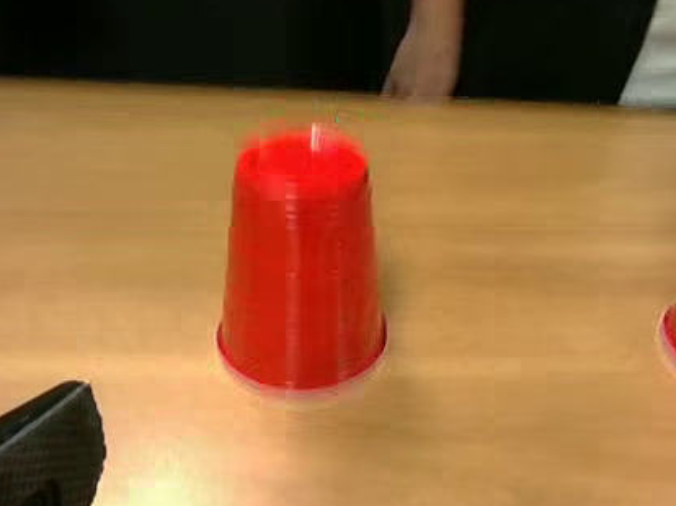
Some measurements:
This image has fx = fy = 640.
<question>From this vantage point, how far off is the spot at pixel column 296, row 195? Report lengths in meters.</question>
<answer>0.276 metres</answer>
<question>Estimate how far from the lens the spot at pixel column 635, row 372 is. Report lengths in meters.</question>
<answer>0.344 metres</answer>
<question>What is the depth value of the spot at pixel column 172, row 413? Report lengths in meters.</question>
<answer>0.319 metres</answer>
<question>please estimate depth for the spot at pixel column 330, row 403
Report lengths in meters.</question>
<answer>0.326 metres</answer>
<question>How far away from the viewer does the spot at pixel column 531, row 22 sit? Report lengths in meters.</question>
<answer>0.613 metres</answer>
<question>please estimate depth for the spot at pixel column 552, row 116
Report lengths in meters.</question>
<answer>0.604 metres</answer>
<question>Say how far the spot at pixel column 635, row 372 is from the spot at pixel column 330, row 403. Report lengths in meters.</question>
<answer>0.168 metres</answer>
